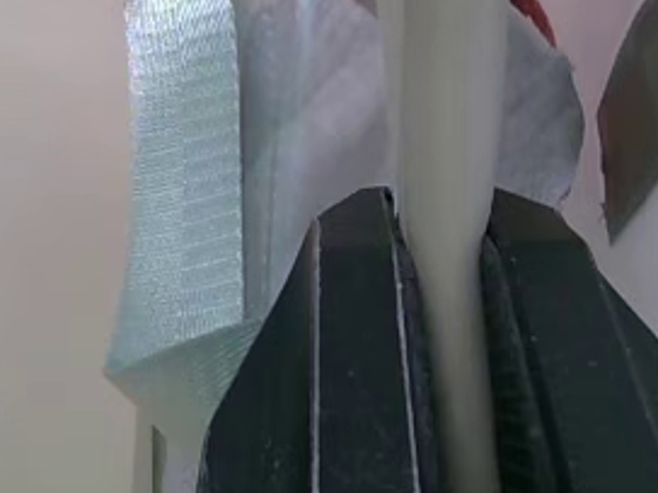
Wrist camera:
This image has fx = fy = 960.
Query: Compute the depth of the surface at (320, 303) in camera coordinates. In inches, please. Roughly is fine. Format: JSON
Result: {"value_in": 3}
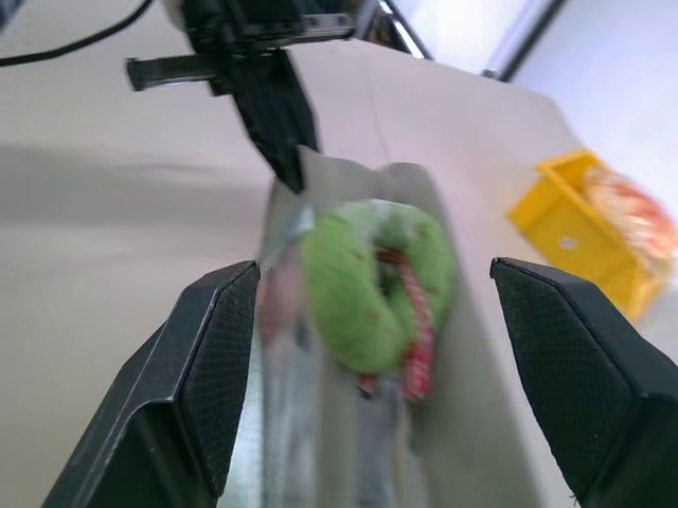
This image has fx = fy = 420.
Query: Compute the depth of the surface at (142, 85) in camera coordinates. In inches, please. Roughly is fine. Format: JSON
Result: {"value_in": 8}
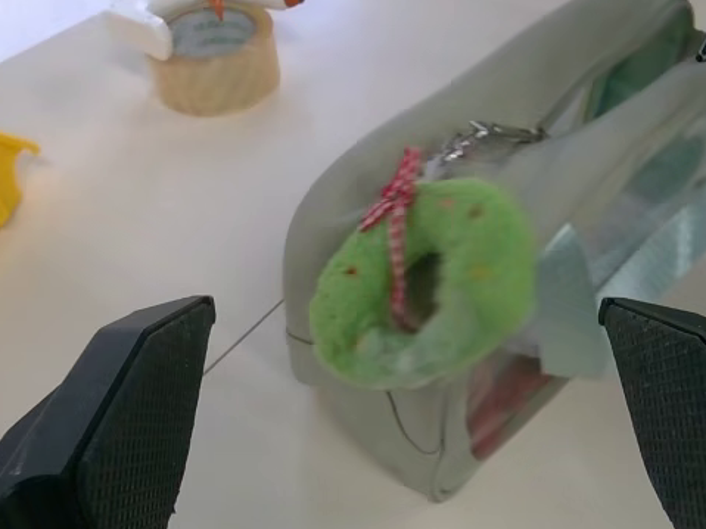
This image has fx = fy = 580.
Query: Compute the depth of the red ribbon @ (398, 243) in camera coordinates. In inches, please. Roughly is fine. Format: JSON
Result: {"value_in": 6}
